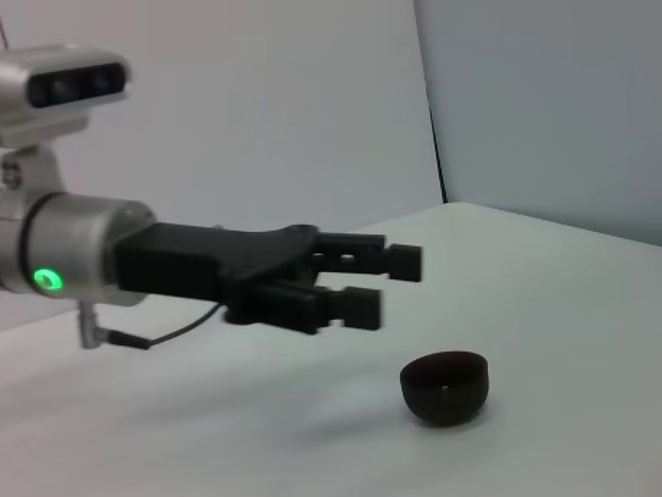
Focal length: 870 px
gripper opening for the teacup:
5 centimeters
